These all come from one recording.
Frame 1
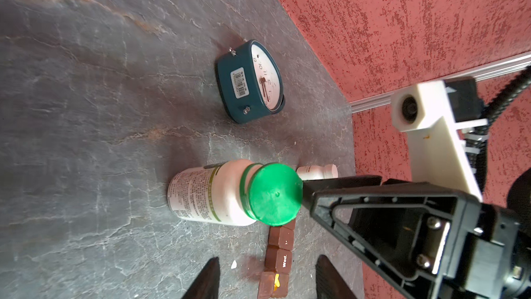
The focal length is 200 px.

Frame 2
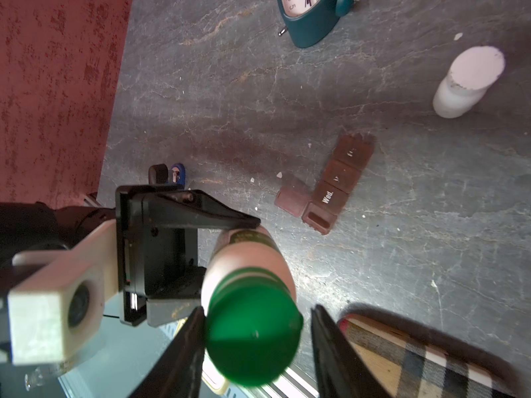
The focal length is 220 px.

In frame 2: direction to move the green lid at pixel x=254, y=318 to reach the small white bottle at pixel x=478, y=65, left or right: right
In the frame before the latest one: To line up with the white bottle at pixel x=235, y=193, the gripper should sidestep left.
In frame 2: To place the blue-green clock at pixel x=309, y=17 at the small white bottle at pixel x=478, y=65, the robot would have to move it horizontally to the right in the image.
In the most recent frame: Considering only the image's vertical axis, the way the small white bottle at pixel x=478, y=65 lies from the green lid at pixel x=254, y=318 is up.
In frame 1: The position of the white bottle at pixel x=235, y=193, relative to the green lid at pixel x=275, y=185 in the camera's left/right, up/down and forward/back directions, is 3 centimetres left, 1 centimetre down and 1 centimetre forward.
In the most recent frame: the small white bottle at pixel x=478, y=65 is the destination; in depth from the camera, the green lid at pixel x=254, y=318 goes farther
